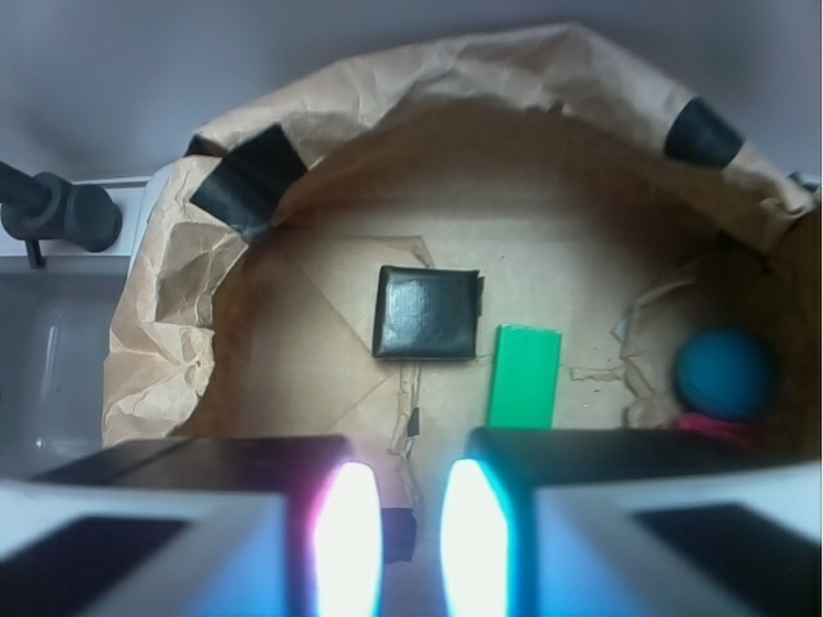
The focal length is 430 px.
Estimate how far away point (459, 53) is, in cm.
13.7
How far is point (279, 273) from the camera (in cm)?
23.3
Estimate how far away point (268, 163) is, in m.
0.142
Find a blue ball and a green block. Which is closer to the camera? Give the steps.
Blue ball: pixel (727, 366), depth ≈ 16.5 cm
Green block: pixel (527, 359), depth ≈ 19.6 cm
Comparison: 16.5 < 19.6
Answer: blue ball
